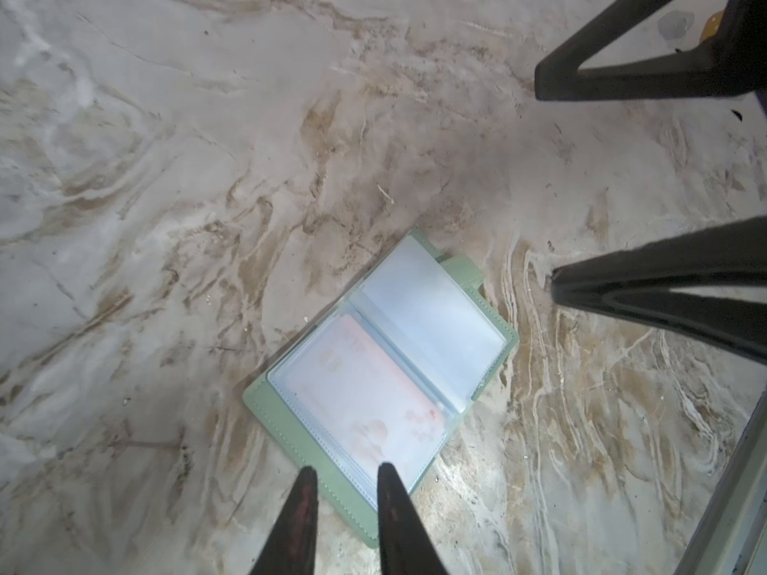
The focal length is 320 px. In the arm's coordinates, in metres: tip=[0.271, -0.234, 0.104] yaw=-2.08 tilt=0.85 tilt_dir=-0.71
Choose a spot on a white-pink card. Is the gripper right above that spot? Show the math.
White-pink card: pixel (358, 398)
Spot straight below the gripper: (304, 465)
Gap right in the image ≈ 0.028 m
Gap up in the image ≈ 0.033 m
Image right, in the arm's axes = (cos(yaw), sin(yaw)) = (cos(-2.08), sin(-2.08)) = (-0.487, -0.873)
Image up, in the arm's axes = (-sin(yaw), cos(yaw)) = (0.873, -0.487)
Move = gap right · image right + gap up · image up = 0.028 · (-0.487, -0.873) + 0.033 · (0.873, -0.487) = (0.015, -0.041) m
Goal = tip + move = (0.271, -0.234) + (0.015, -0.041) = (0.286, -0.275) m
Length of the move = √(0.015² + (-0.041)²) = 0.044 m
Lined up (within 0.02 m)? 0.044 ≥ 0.02, so no
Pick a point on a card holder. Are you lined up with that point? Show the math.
Card holder: pixel (433, 308)
Spot straight below the gripper: (304, 465)
Gap right in the image ≈ 0.078 m
Gap up in the image ≈ 0.086 m
Image right, in the arm's axes = (cos(yaw), sin(yaw)) = (cos(-2.08), sin(-2.08)) = (-0.487, -0.873)
Image up, in the arm's axes = (-sin(yaw), cos(yaw)) = (0.873, -0.487)
Move = gap right · image right + gap up · image up = 0.078 · (-0.487, -0.873) + 0.086 · (0.873, -0.487) = (0.037, -0.110) m
Goal = tip + move = (0.271, -0.234) + (0.037, -0.110) = (0.308, -0.344) m
Length of the move = √(0.037² + (-0.110)²) = 0.116 m
Lined up (within 0.02 m)? 0.116 ≥ 0.02, so no
